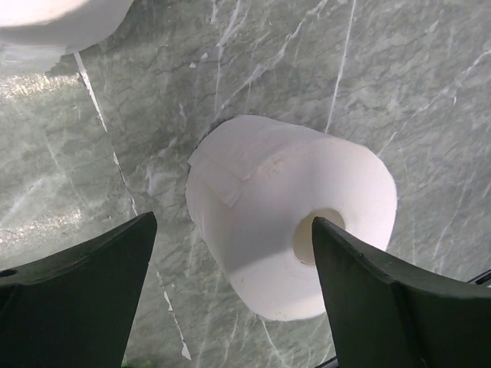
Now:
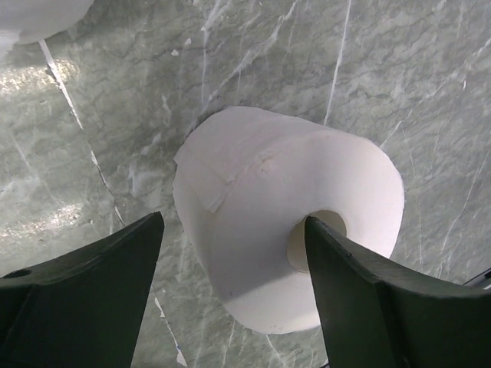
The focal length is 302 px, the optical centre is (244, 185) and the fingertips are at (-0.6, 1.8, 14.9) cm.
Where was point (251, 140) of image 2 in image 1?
[263, 145]
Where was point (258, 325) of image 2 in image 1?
[265, 311]
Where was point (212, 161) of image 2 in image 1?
[227, 163]
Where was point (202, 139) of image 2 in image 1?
[216, 143]
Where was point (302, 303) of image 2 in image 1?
[305, 292]
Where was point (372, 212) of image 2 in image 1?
[368, 211]
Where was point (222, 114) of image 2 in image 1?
[233, 122]
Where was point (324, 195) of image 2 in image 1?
[326, 196]
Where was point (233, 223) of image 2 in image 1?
[248, 216]
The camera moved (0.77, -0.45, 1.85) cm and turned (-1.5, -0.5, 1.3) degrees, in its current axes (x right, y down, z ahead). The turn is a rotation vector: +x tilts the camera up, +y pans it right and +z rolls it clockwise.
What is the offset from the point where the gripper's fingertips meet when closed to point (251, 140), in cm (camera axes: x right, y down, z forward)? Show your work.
In image 1: (263, 145)
Lens distortion: small
Corrected for the turn = (263, 145) rotated by (1.5, 0.5, -1.3) degrees = (265, 136)
Disparity in x = 265 - 251 = 14 px
Pixels from centre = 265 - 244 = 21 px
Depth = (focal length * move right - pixels from centre * move ahead) / disparity = (302 * 0.77 - 21 * 1.85) / 14 = (232.54 - 38.85) / 14 = 193.69 / 14 = 13.8 cm
Right of the camera = (x - centre x) * depth / focal length = (251 - 244) * 13.8 / 302 = 0.3 cm
Down from the camera = (y - centre y) * depth / focal length = (140 - 185) * 13.8 / 302 = -2.1 cm
From the fingertips = (right, down, depth) - fingertips = (0.3, -2.1, 13.8) - (-0.6, 1.8, 14.9) = (0.9, -3.9, -1.1) cm
If I closed now, would that point be between the fingertips? no
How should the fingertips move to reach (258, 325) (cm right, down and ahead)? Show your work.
In image 1: (265, 311)
Lens distortion: small
Corrected for the turn = (265, 311) rotated by (1.5, 0.5, -1.3) degrees = (270, 301)
Disparity in y = 301 - 325 = -24 px
Pixels from centre = 301 - 185 = 116 px
Depth = (focal length * move down - pixels from centre * move ahead) / disparity = (302 * (-0.45) - 116 * 1.85) / (-24) = (-135.9 - 214.6) / (-24) = -350.5 / (-24) = 14.6 cm
Right of the camera = (x - centre x) * depth / focal length = (258 - 244) * 14.6 / 302 = 0.7 cm
Down from the camera = (y - centre y) * depth / focal length = (325 - 185) * 14.6 / 302 = 6.8 cm
From the fingertips = (right, down, depth) - fingertips = (0.7, 6.8, 14.6) - (-0.6, 1.8, 14.9) = (1.3, 5.0, -0.3) cm
If I closed now, would that point be between the fingertips? no
